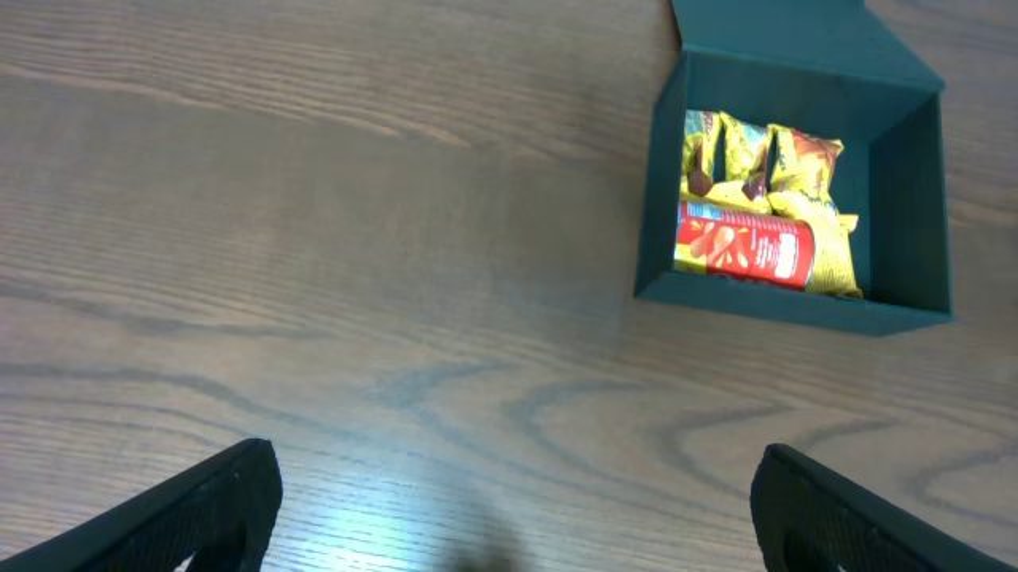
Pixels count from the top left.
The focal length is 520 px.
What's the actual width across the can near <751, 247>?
0.048 metres
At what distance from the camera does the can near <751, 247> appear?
0.359 metres
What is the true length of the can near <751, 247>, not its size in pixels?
0.096 metres
